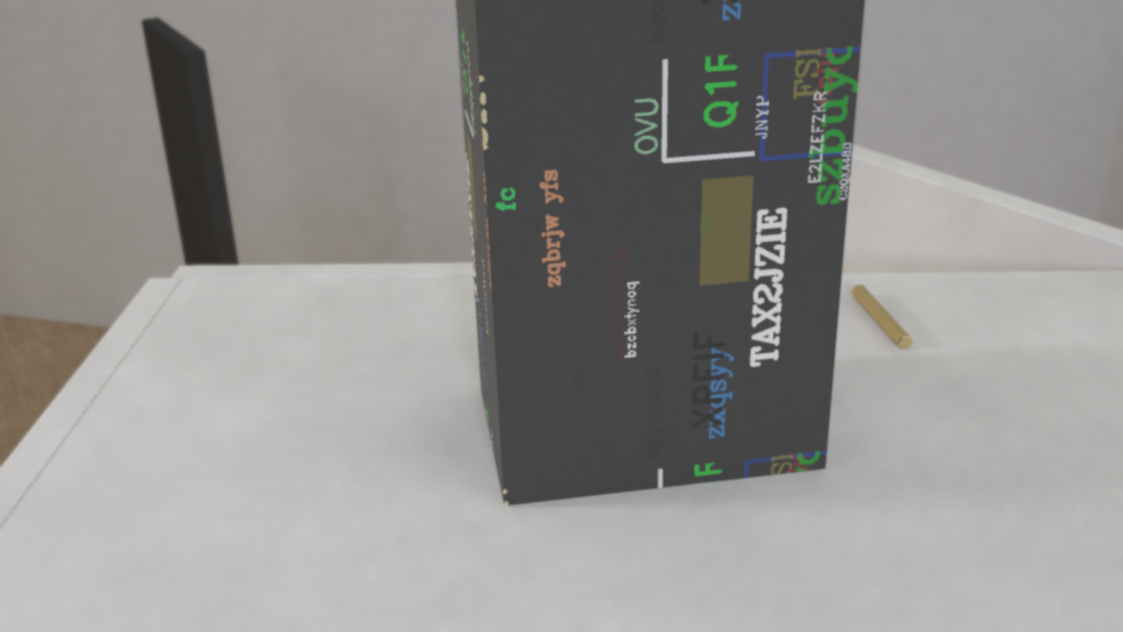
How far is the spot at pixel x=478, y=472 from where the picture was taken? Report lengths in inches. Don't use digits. fifteen inches
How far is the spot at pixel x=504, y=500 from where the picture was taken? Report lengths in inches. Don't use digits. fourteen inches
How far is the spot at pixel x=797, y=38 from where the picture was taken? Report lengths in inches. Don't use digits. twelve inches
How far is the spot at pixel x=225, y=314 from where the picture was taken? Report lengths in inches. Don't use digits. nineteen inches
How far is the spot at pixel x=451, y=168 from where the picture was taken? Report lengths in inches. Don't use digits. one hundred twenty-nine inches
